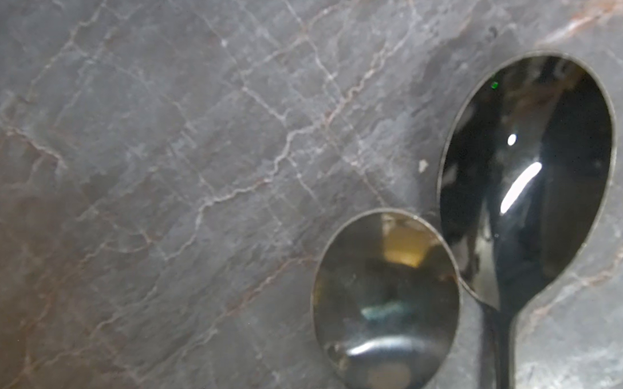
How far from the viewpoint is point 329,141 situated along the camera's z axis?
99mm

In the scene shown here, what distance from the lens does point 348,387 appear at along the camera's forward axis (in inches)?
3.47

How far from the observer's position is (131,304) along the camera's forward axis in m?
0.10

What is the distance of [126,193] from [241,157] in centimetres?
3.0

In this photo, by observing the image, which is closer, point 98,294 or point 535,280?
point 535,280

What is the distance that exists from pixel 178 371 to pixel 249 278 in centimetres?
2.8

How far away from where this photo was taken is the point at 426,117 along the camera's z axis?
0.316ft

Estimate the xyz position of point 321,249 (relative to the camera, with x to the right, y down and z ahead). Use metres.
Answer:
(0.003, 0.014, 0.098)

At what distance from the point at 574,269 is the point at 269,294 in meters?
0.08

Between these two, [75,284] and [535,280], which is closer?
[535,280]

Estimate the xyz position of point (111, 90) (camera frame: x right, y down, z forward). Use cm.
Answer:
(-4.9, -2.4, 10.8)

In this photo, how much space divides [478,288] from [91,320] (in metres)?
0.10

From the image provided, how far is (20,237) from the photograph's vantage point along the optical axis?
0.355 ft

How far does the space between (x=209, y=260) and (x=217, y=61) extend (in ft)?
0.15

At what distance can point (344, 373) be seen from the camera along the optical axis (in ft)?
0.29

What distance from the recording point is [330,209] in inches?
3.87

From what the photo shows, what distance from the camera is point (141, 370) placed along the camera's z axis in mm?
102

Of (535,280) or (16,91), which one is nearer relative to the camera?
(535,280)

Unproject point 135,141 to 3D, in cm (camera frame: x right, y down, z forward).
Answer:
(-4.3, -1.2, 10.6)

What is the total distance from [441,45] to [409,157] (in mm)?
28

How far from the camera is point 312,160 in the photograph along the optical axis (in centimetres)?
10.0
